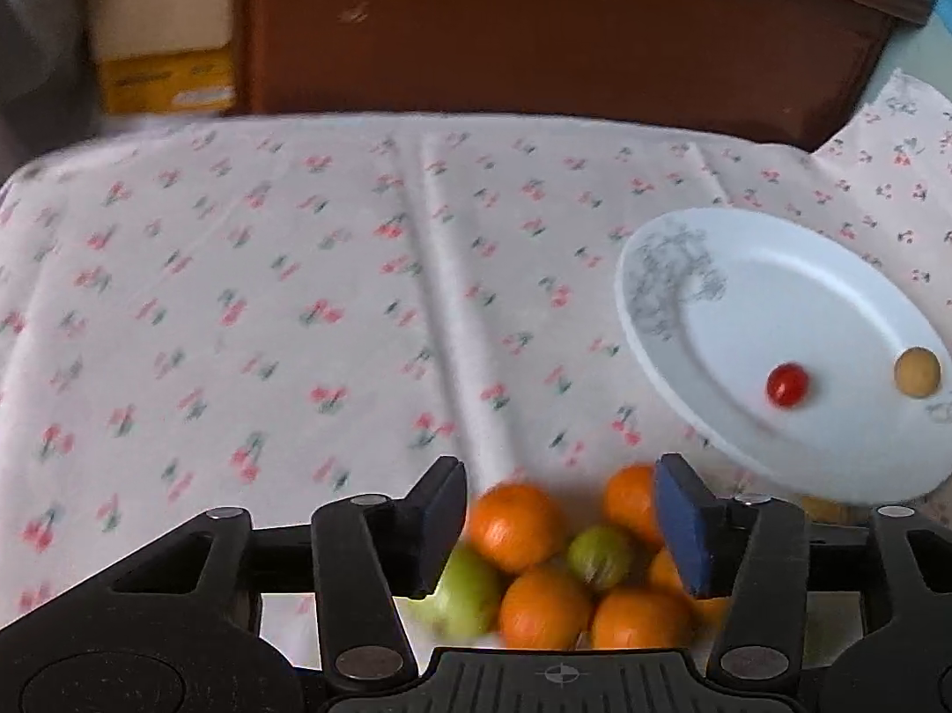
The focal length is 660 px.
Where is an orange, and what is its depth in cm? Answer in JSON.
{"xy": [516, 525], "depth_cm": 20.5}
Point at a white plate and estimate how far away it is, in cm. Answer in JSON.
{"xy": [721, 294], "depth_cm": 34.3}
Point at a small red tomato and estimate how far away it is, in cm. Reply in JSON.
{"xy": [790, 381], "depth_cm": 28.8}
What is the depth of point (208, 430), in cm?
22.3
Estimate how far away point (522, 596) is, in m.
0.19
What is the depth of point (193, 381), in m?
0.23
